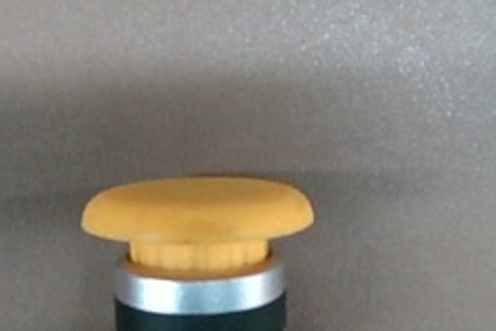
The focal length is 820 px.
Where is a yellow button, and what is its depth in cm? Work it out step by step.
Pixel: (208, 228)
Endpoints: (83, 227), (304, 227)
Apparent size = 304 - 83 = 221 px
True size ≈ 3.9 cm
Depth = focal length × true size / apparent size = 820 × 3.9 / 221 = 14.5 cm
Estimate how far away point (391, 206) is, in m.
0.165
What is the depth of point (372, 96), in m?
0.163
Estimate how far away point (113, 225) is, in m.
0.140
